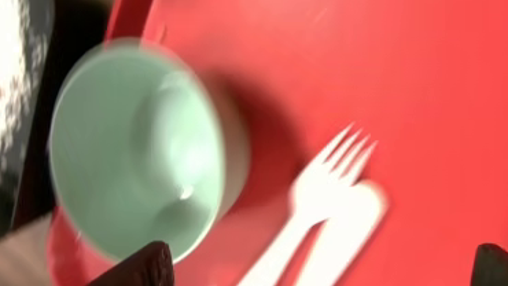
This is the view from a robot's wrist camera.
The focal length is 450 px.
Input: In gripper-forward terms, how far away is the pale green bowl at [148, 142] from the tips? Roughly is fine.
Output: About 7 in
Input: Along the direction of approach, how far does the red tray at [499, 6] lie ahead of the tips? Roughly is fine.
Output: About 5 in
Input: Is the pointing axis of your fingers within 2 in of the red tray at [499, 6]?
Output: No
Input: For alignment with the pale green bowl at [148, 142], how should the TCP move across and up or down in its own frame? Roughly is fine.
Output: 4 in left, 3 in down
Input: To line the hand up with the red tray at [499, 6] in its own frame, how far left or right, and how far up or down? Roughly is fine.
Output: 3 in right, 1 in up
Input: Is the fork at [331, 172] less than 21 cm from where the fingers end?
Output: Yes
